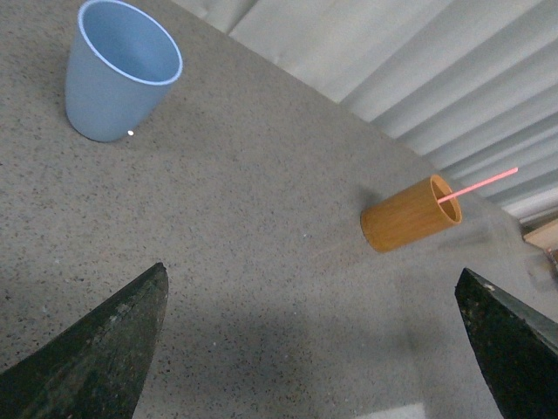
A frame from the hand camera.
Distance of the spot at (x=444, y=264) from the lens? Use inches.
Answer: 27.3 in.
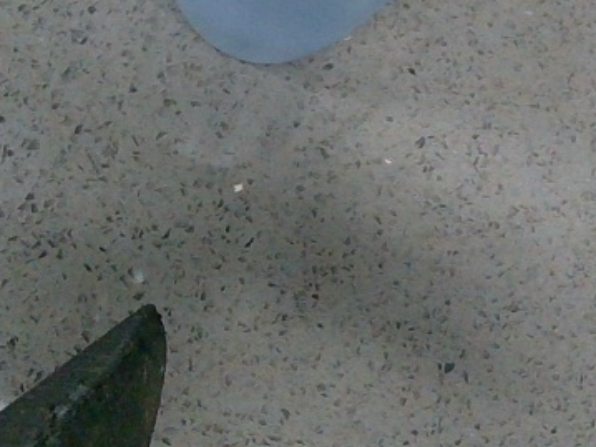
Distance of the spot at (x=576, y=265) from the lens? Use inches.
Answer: 8.9 in.
